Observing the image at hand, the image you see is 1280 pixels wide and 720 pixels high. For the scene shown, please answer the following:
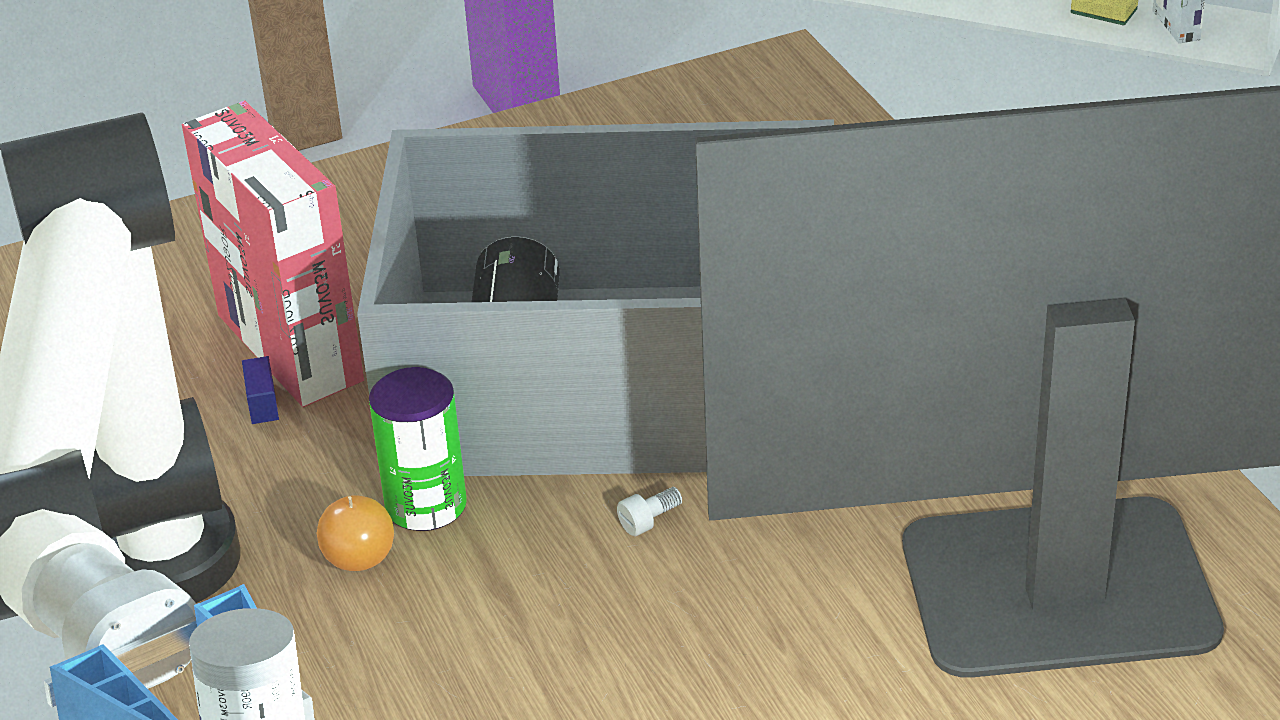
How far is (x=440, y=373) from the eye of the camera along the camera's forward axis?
189.2 centimetres

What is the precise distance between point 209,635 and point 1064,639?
0.761m

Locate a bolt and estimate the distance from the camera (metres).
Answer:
(645, 510), 1.896 metres

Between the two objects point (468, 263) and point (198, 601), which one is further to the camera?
point (468, 263)

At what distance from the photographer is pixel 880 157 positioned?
157.7 cm

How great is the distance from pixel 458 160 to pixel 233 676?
0.914 meters

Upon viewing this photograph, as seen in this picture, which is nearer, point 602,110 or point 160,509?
point 160,509

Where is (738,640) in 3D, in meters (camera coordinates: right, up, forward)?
(0.074, -0.212, 1.817)

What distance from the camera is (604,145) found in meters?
2.069

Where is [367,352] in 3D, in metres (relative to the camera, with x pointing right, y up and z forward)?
(-0.215, 0.006, 1.899)

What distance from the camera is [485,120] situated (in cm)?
239.6

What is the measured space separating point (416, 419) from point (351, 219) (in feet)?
1.534

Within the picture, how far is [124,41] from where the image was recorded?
3.753 m

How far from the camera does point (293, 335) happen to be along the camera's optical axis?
6.588ft

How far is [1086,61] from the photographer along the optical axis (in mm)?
3586

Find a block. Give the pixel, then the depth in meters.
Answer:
(260,390), 2.026 meters

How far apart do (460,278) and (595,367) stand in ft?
0.980

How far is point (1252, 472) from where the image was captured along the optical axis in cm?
285.9

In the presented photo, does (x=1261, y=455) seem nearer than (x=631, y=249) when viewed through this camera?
Yes
